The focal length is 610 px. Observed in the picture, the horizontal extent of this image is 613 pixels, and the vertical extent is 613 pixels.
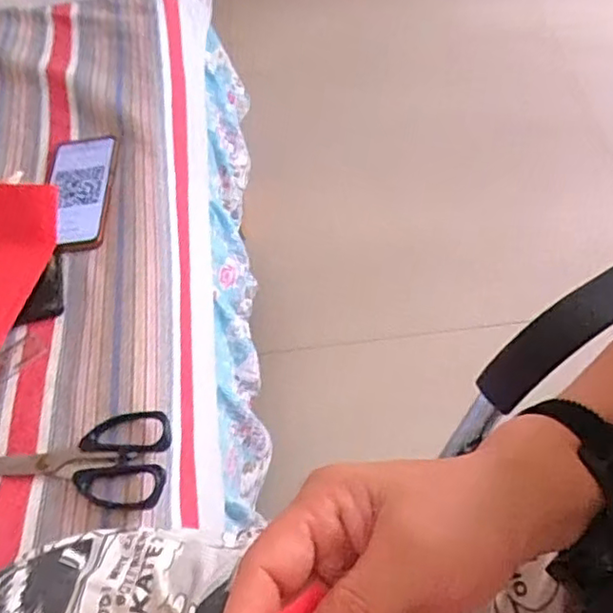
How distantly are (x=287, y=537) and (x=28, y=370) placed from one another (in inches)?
18.31

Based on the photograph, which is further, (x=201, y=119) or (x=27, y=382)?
(x=201, y=119)

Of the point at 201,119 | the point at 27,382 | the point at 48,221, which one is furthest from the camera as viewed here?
the point at 201,119

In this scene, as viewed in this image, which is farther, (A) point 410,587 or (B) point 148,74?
(B) point 148,74

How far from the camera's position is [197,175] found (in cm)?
86.1

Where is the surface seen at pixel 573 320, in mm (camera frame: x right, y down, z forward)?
(181, 9, 416)

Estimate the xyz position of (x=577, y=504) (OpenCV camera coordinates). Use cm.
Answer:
(11.1, 8.1, 25.2)

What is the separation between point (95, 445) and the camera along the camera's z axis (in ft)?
1.76

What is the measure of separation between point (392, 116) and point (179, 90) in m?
0.73

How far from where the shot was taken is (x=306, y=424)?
4.083 feet

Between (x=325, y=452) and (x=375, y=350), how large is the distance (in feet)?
0.83

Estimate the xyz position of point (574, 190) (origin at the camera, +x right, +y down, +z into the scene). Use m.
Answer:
(0.686, -0.296, 1.568)

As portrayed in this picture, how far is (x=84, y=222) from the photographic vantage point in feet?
2.26

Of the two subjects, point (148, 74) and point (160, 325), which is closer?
point (160, 325)

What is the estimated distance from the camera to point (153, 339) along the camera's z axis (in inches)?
23.78

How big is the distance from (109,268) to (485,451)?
505mm

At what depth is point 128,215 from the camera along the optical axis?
2.279 feet

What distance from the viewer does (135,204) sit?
70.2cm

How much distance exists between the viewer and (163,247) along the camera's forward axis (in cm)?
66.0

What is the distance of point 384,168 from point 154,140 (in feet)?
3.10

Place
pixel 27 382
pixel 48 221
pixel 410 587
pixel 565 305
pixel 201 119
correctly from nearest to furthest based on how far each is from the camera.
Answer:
pixel 410 587 → pixel 565 305 → pixel 27 382 → pixel 48 221 → pixel 201 119

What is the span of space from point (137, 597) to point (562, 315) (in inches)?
13.45

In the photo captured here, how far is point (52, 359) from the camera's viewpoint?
1.961 ft
